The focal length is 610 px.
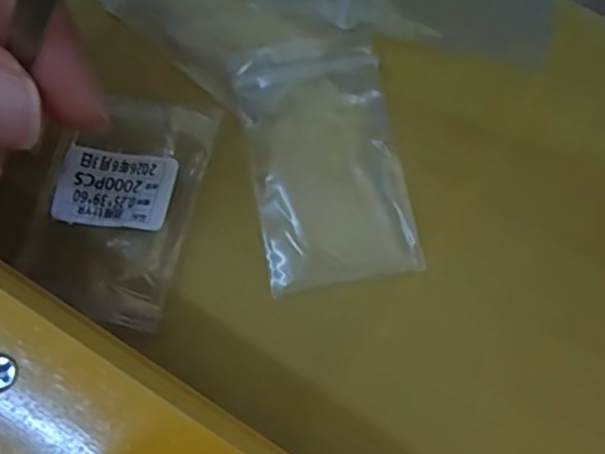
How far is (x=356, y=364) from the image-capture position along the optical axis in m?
0.15

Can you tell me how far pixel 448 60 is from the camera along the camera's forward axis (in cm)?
16.5

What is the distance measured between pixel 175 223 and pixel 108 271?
2.0 centimetres

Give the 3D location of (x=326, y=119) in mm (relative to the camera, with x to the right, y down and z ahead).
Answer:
(6, -28, 158)

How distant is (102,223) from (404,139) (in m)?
0.08

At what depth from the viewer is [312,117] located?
0.16 meters

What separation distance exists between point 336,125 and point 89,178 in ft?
0.21

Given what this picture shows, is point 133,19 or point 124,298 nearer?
point 124,298

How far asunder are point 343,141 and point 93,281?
0.234ft

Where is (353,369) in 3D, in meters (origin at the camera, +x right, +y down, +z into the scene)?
(0.012, 0.034, 0.145)

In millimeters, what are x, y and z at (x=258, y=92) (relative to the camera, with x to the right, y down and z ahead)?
(-12, -35, 159)

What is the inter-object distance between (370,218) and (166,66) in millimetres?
70

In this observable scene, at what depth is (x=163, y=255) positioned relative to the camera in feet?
0.49

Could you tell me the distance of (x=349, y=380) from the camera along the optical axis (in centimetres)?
14.5

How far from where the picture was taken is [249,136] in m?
0.16

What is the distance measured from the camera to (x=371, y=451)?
14.2 centimetres

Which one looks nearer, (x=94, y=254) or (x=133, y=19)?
(x=94, y=254)

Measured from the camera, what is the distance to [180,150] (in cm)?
15.8

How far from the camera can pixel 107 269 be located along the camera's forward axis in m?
0.15

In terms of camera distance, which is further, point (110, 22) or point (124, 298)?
point (110, 22)

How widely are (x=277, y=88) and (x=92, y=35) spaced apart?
0.05m
